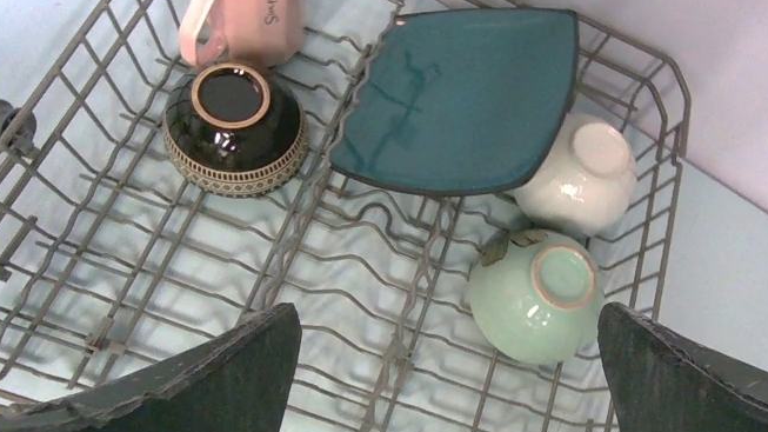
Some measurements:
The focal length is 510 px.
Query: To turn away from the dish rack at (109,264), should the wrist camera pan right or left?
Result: Right.
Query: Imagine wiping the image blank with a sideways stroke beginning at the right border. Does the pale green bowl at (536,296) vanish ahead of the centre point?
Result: Yes.
